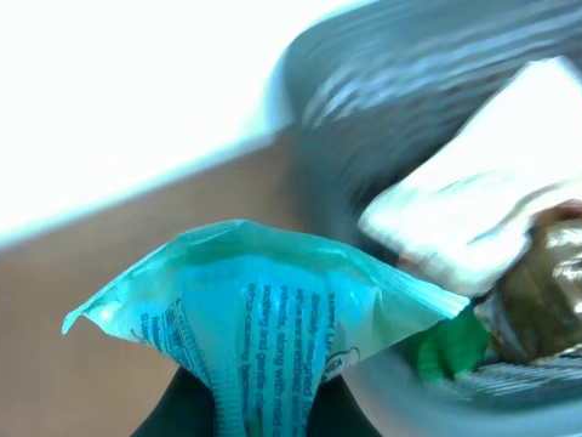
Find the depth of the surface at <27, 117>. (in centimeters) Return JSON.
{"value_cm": 47}

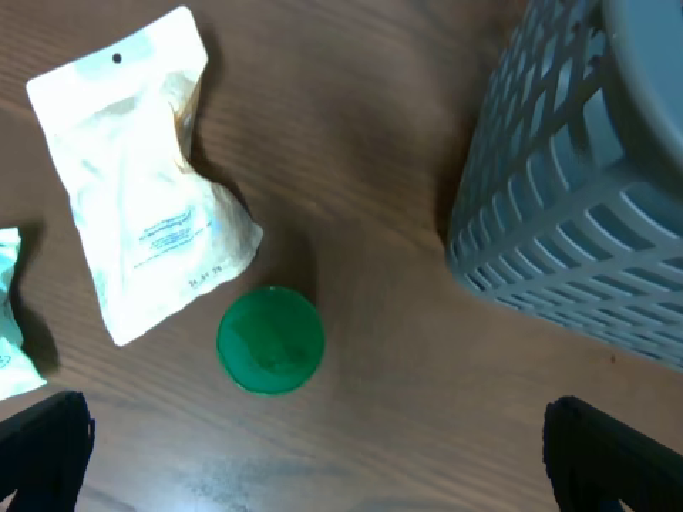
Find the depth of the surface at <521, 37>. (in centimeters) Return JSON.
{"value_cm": 31}

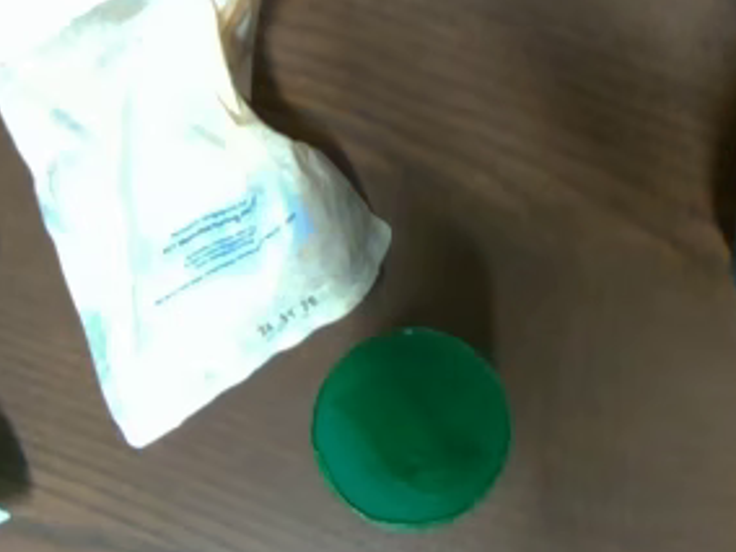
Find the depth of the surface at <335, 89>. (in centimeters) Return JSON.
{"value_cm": 40}

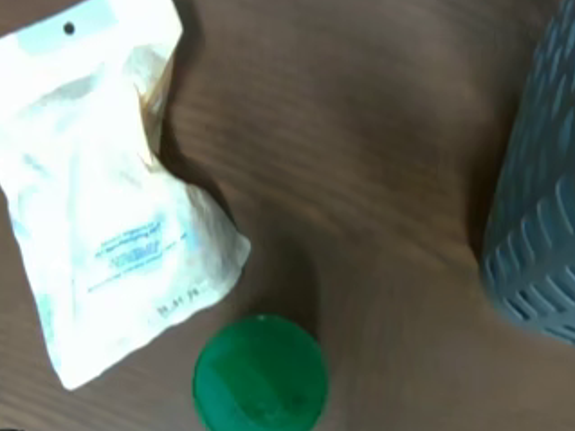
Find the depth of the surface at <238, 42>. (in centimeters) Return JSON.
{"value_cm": 44}

